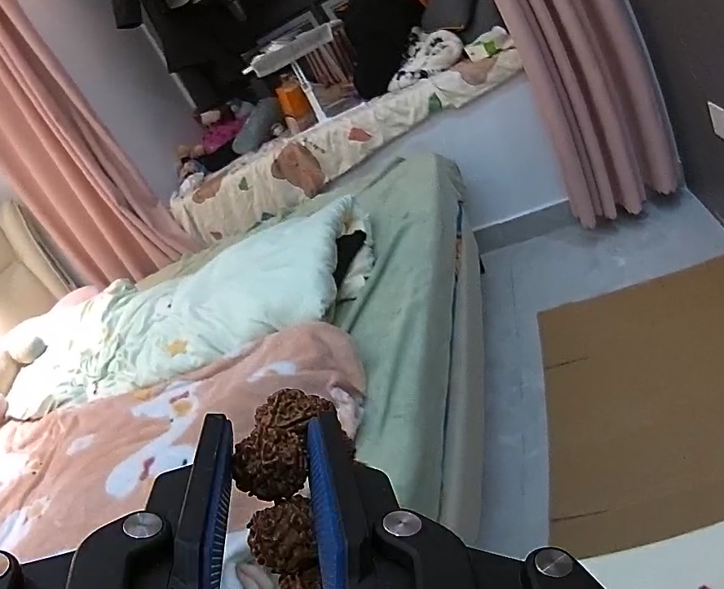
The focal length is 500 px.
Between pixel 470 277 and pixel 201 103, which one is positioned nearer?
pixel 470 277

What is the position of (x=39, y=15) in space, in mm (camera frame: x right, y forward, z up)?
(-1387, 1669, 1296)

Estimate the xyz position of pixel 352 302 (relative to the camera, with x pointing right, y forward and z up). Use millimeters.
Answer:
(-18, 967, -15)

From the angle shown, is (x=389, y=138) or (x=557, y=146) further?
(x=389, y=138)

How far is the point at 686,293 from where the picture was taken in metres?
1.16

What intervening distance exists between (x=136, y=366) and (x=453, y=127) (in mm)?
1254

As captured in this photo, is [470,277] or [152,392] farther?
[470,277]

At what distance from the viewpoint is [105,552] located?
0.06m

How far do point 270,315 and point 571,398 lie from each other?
727 mm

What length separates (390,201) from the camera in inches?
54.31

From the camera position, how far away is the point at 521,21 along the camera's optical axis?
4.131 ft

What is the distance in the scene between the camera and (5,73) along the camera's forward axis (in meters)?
1.59

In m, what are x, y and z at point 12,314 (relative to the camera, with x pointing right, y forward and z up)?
(-1.630, 1.952, -0.092)

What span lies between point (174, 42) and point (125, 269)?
1.06 metres

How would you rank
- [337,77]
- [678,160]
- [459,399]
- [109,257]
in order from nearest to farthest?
[459,399] < [678,160] < [109,257] < [337,77]

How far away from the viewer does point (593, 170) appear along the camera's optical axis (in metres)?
1.46

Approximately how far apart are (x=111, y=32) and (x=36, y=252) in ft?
3.96

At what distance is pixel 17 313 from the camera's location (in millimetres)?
1976

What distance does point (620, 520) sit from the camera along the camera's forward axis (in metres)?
0.78

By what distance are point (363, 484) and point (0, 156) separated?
97.05 inches

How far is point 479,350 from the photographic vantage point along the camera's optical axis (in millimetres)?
1160

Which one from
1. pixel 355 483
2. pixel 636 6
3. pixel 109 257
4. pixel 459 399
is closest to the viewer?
pixel 355 483

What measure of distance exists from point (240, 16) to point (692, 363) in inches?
97.20
